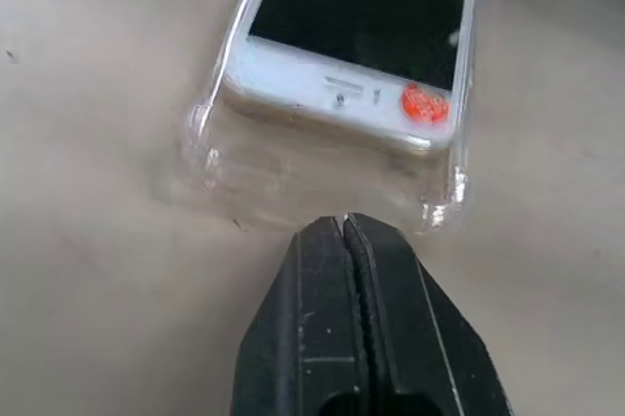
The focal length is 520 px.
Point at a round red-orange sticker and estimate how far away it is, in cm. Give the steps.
Pixel: (423, 106)
Opposite edges: (402, 97), (447, 116)
Size in the image = √((447 − 402)² + (116 − 97)²) = 49 px
Actual size ≈ 1.0 cm
Depth = focal length × actual size / size in the image = 520 × 1.0 / 49 = 10.6 cm
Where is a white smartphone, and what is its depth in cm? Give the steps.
Pixel: (351, 34)
Opposite edges: (240, 7), (472, 26)
Size in the image = √((472 − 240)² + (26 − 7)²) = 233 px
Actual size ≈ 5.5 cm
Depth = focal length × actual size / size in the image = 520 × 5.5 / 233 = 12.3 cm
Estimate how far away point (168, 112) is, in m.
0.11
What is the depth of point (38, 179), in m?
0.10
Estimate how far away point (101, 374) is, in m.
0.09
